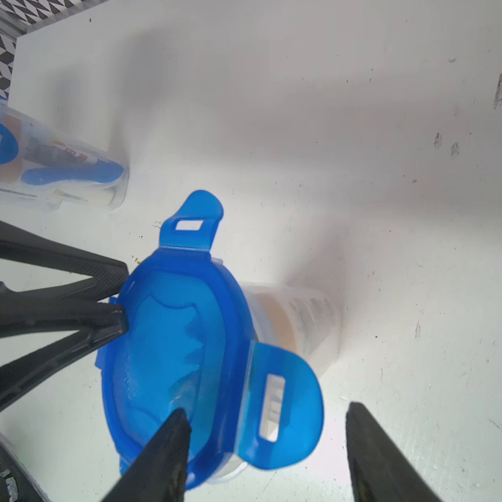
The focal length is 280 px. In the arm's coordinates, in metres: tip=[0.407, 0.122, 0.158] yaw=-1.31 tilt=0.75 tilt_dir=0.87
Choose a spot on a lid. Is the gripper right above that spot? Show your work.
Lid: pixel (175, 347)
Going straight down, the gripper lands at: (256, 421)
Gap right in the image: about -0.038 m
Gap up in the image: about 0.020 m
Image right, in the arm's axes = (cos(yaw), sin(yaw)) = (cos(-1.31), sin(-1.31)) = (0.258, -0.966)
Image up, in the arm's axes = (-sin(yaw), cos(yaw)) = (0.966, 0.258)
Move = gap right * image right + gap up * image up = -0.038 * (0.258, -0.966) + 0.020 * (0.966, 0.258) = (0.010, 0.042) m
Goal = tip + move = (0.407, 0.122) + (0.010, 0.042) = (0.417, 0.164) m
Length of the move = sqrt(0.010^2 + 0.042^2) = 0.043 m
Lined up (within 0.02 m)? 0.043 >= 0.02, so no
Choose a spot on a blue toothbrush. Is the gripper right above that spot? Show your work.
Blue toothbrush: pixel (70, 176)
Going straight down, the gripper lands at: (256, 421)
Gap right in the image: about -0.269 m
Gap up in the image: about 0.165 m
Image right, in the arm's axes = (cos(yaw), sin(yaw)) = (cos(-1.31), sin(-1.31)) = (0.258, -0.966)
Image up, in the arm's axes = (-sin(yaw), cos(yaw)) = (0.966, 0.258)
Move = gap right * image right + gap up * image up = -0.269 * (0.258, -0.966) + 0.165 * (0.966, 0.258) = (0.090, 0.302) m
Goal = tip + move = (0.407, 0.122) + (0.090, 0.302) = (0.497, 0.424) m
Length of the move = sqrt(0.090^2 + 0.302^2) = 0.315 m
Lined up (within 0.02 m)? 0.315 >= 0.02, so no
